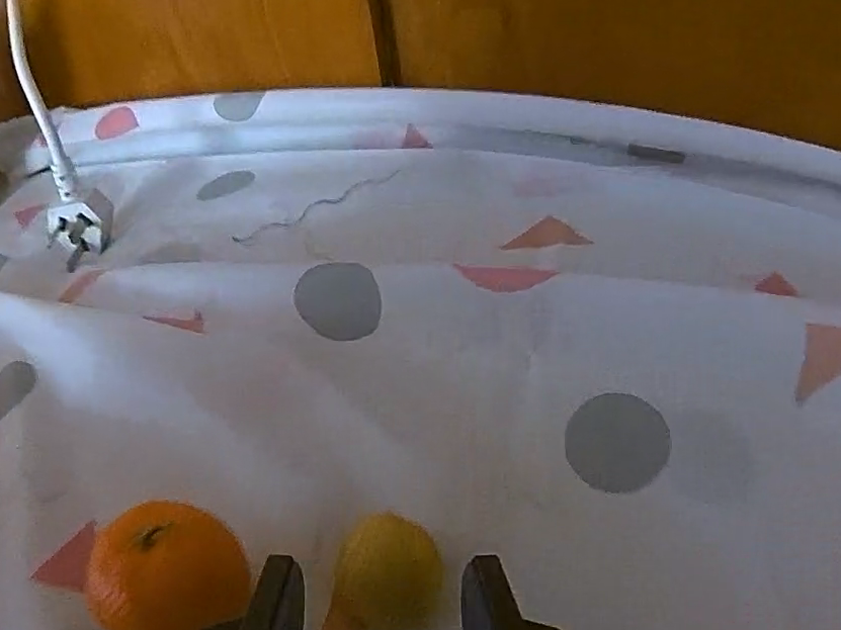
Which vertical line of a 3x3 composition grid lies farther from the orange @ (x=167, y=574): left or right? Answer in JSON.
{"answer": "right"}
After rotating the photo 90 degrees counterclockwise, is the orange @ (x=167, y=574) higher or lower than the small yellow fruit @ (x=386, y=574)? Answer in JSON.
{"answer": "lower"}
